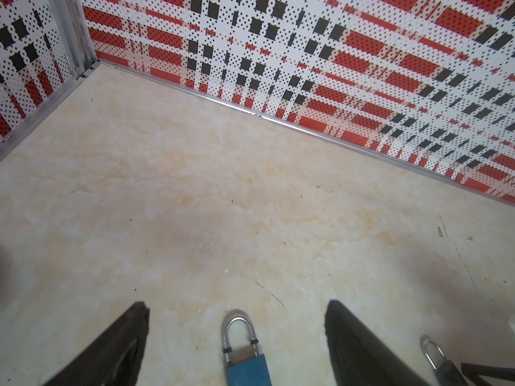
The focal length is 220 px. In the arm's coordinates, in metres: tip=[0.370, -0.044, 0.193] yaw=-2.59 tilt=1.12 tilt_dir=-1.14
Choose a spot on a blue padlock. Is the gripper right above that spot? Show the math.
Blue padlock: pixel (245, 373)
Going straight down, the gripper lands at: (192, 346)
Offset right in the picture ≈ 0.054 m
Offset up in the picture ≈ -0.023 m
Picture right, in the arm's axes = (cos(yaw), sin(yaw)) = (cos(-2.59), sin(-2.59)) = (-0.852, -0.524)
Picture up, in the arm's axes = (-sin(yaw), cos(yaw)) = (0.524, -0.852)
Move = offset right * picture right + offset up * picture up = 0.054 * (-0.852, -0.524) + (-0.023) * (0.524, -0.852) = (-0.058, -0.009) m
New position = tip + move = (0.370, -0.044) + (-0.058, -0.009) = (0.312, -0.053) m
Length of the move = sqrt((-0.058)^2 + (-0.009)^2) = 0.059 m
Lined up (within 0.02 m)? 0.059 >= 0.02, so no
